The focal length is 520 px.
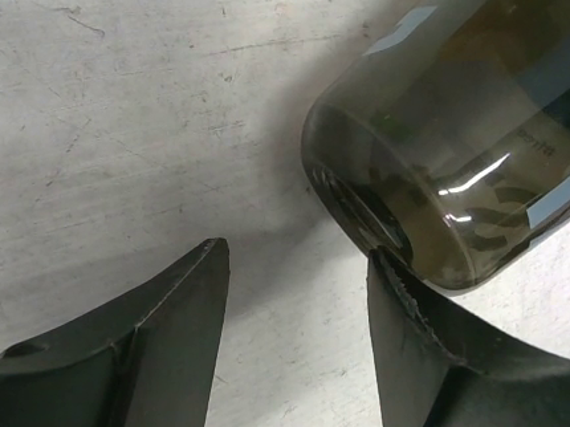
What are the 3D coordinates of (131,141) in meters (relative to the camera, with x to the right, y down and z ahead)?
(-0.039, -0.018, 0.134)

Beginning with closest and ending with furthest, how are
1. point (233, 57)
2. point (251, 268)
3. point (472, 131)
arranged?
point (472, 131) → point (233, 57) → point (251, 268)

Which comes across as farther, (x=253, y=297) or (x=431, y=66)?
(x=253, y=297)

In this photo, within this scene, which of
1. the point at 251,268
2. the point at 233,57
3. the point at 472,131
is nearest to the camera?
the point at 472,131

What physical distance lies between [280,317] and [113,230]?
0.208 feet

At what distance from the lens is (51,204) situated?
128mm

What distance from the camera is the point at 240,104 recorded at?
0.146 metres

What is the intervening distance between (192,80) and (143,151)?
0.023 meters

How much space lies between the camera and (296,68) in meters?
0.152

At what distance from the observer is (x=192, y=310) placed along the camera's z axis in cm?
11.4

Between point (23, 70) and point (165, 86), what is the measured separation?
0.032 m

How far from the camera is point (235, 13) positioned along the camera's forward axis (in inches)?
5.44

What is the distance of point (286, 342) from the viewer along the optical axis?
7.00 inches

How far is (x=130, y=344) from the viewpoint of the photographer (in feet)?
0.264

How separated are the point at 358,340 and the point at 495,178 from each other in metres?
0.103

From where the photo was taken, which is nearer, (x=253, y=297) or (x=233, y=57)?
(x=233, y=57)

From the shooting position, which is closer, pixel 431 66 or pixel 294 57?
pixel 431 66

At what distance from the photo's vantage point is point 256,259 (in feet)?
0.533

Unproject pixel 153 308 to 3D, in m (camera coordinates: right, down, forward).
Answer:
(-0.024, 0.017, 0.096)

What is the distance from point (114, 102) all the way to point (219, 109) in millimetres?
28

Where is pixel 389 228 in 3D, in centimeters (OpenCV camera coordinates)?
(2.5, 0.4, 12.3)

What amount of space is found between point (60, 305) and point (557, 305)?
241 millimetres

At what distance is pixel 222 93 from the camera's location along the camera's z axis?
0.142m
